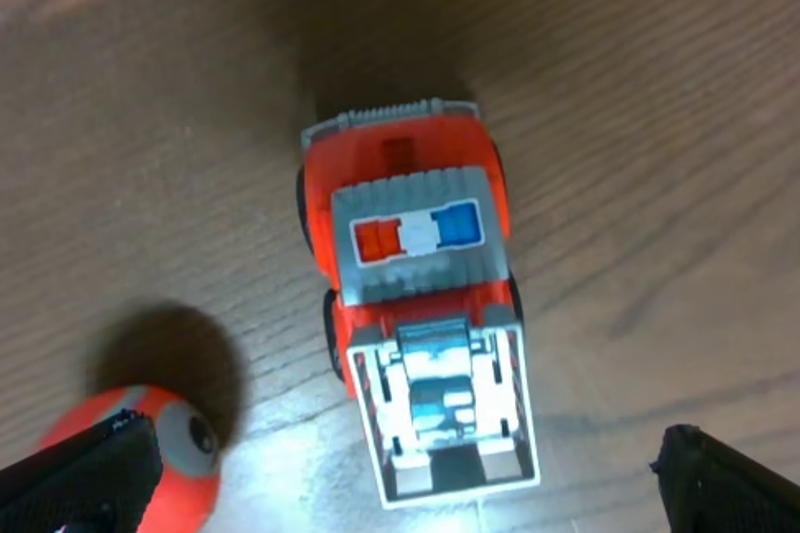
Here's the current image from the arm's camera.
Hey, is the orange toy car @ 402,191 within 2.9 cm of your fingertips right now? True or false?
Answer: false
